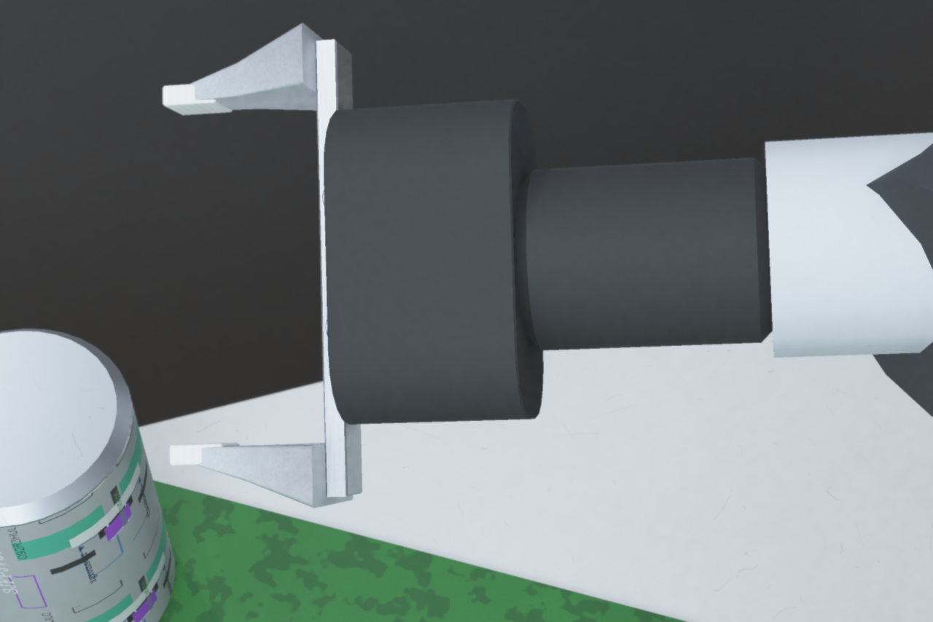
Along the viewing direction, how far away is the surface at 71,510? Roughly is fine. Approx. 0.52 metres
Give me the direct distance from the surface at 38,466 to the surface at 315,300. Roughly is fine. Approx. 0.51 metres
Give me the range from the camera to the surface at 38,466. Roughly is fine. Approx. 0.53 metres
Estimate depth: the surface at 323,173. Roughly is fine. Approx. 0.45 metres
